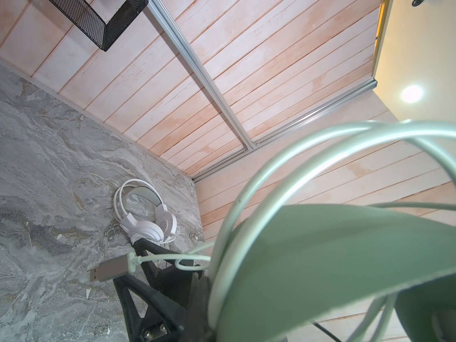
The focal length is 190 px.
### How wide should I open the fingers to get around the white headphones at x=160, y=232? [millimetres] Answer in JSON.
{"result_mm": 233}

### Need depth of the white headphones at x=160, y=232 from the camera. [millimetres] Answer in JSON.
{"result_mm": 552}

